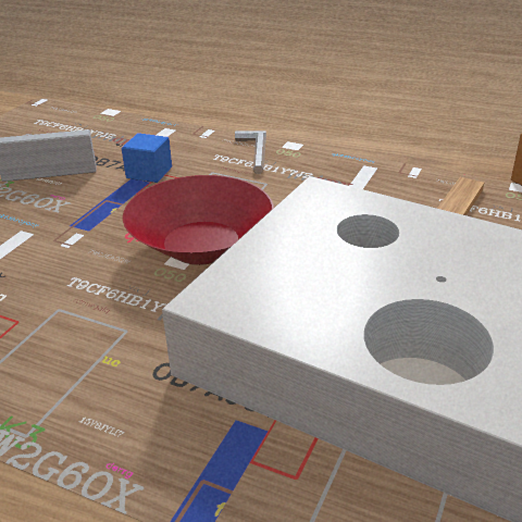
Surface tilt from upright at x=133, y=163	0 deg
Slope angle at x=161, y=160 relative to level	90 deg
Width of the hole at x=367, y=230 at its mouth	3.4 centimetres
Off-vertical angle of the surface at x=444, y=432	0 deg
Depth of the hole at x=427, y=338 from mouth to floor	3.7 centimetres
